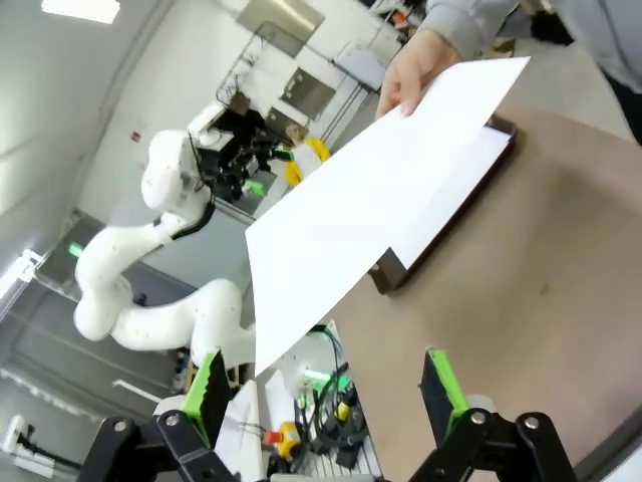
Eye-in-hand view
How far away does the spot at (132,333) sit from the point where this was shot (m)? Format: JSON
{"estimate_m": 0.82}
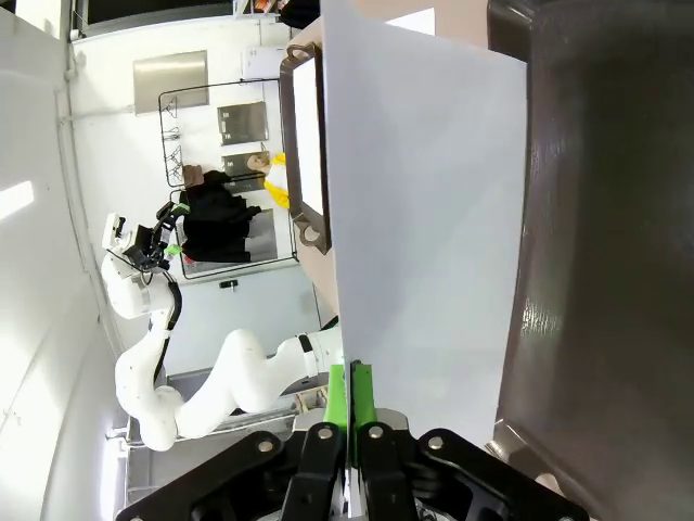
How far away does the spot at (666,317) sit from the point where this was shot (m)? Format: JSON
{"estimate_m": 0.17}
